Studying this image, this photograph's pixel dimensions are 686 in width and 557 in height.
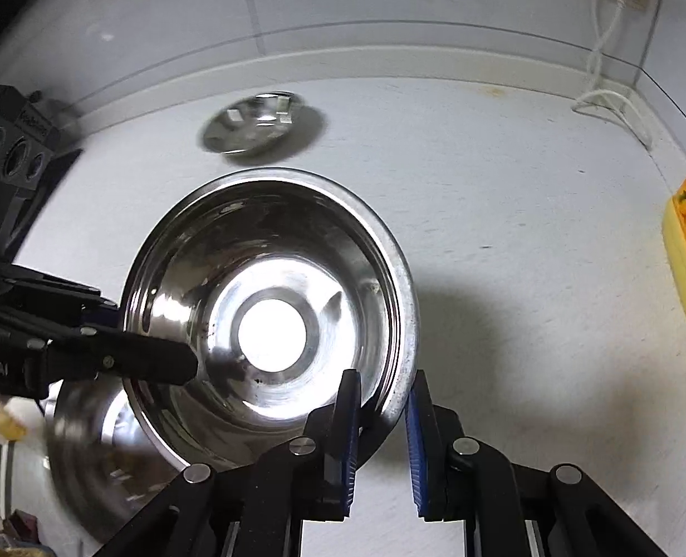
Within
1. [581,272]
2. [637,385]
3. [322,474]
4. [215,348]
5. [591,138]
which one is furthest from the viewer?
[591,138]

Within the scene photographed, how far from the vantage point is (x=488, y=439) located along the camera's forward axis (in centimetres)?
19.1

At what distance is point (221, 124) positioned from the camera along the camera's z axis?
376 millimetres

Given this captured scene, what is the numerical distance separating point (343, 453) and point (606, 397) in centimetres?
22.7

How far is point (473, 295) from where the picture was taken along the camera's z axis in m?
0.246

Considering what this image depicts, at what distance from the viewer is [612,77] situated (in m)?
0.322

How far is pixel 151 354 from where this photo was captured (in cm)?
11.1

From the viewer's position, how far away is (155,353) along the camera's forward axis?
113 millimetres

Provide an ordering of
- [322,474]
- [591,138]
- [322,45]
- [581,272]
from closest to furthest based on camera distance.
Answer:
[322,474]
[581,272]
[591,138]
[322,45]

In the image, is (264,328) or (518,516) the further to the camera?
(264,328)

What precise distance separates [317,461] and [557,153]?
0.393 meters

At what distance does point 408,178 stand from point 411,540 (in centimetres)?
30.3

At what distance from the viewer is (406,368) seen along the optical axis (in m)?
0.106

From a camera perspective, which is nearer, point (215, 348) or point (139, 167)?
point (215, 348)

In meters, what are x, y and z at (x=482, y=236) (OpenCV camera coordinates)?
(0.117, -0.036, 0.271)

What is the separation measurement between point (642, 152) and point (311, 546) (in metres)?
0.566

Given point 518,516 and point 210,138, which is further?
point 210,138

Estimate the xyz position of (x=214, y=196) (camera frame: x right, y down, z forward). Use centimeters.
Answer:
(-5.5, -3.5, 13.6)

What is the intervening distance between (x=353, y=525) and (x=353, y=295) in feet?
0.499

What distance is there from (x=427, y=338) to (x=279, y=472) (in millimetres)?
185

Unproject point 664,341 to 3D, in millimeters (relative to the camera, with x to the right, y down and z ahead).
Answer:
(272, 51, 192)

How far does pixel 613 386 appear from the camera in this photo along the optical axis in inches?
7.38

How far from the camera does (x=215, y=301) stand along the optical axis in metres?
0.155
